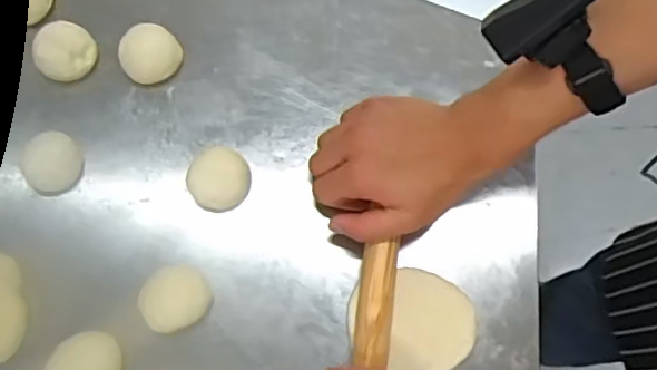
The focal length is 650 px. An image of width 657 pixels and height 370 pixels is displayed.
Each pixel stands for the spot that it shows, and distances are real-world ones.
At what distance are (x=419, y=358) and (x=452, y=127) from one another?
17.7cm

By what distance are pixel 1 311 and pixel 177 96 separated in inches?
8.54

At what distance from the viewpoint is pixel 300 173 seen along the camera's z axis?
0.536 metres

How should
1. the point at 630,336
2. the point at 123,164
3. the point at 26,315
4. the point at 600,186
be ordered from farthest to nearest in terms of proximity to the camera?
the point at 600,186, the point at 630,336, the point at 123,164, the point at 26,315

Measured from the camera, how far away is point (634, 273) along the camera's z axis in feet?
2.543

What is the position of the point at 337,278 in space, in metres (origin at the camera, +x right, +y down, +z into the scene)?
(0.008, 0.074, 0.516)

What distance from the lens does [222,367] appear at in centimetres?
49.4

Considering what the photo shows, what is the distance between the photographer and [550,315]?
3.321 ft

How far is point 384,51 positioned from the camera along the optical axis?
0.573m

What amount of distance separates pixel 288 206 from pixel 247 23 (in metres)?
0.169

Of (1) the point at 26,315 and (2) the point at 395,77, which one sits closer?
(1) the point at 26,315

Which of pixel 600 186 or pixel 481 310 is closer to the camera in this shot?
pixel 481 310

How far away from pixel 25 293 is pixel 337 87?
0.983 ft

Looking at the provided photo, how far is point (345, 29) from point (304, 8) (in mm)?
41

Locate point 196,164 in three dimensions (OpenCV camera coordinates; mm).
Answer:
(-104, -16, 512)

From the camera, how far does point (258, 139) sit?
54.4 centimetres

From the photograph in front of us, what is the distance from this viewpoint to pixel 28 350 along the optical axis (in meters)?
0.486

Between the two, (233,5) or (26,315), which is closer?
(26,315)

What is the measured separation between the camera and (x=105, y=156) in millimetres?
547

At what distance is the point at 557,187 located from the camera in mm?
1347

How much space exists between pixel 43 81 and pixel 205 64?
13.5 cm

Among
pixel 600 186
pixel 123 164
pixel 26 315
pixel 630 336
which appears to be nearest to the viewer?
pixel 26 315

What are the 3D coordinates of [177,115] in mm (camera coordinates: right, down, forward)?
(-127, -59, 550)
